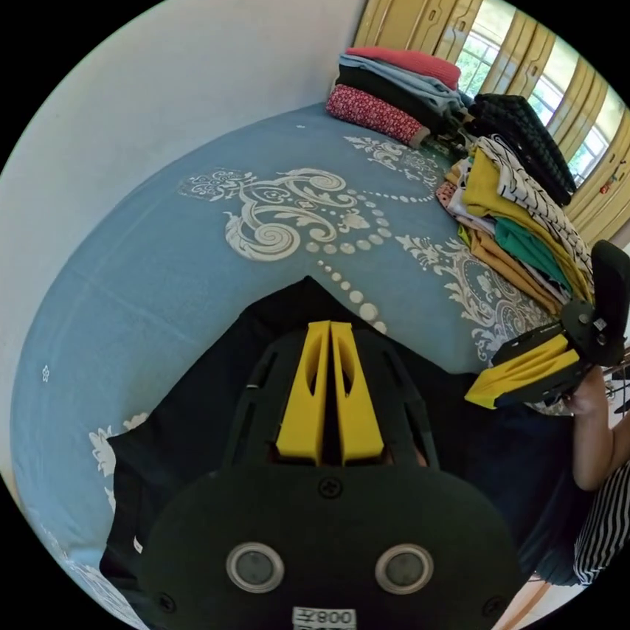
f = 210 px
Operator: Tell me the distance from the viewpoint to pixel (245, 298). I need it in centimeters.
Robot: Approximately 23.9 centimeters.
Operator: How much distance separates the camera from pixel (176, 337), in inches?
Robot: Approximately 8.3 inches.
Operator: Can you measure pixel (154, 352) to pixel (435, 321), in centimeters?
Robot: Approximately 35.7 centimeters.
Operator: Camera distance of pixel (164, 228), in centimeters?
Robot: Approximately 27.9 centimeters.
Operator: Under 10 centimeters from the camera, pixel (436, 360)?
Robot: No.
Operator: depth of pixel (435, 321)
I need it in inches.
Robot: Approximately 9.9 inches.
